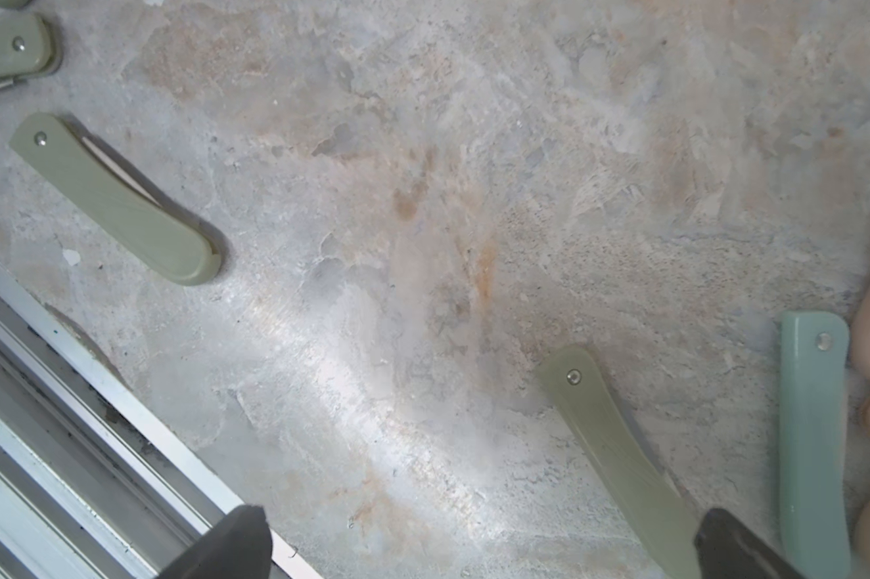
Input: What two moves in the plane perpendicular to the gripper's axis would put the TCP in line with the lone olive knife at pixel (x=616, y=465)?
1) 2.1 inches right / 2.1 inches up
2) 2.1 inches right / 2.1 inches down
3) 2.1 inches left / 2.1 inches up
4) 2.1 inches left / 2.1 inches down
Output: 2
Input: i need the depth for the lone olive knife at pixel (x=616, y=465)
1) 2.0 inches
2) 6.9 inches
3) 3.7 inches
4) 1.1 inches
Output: 2
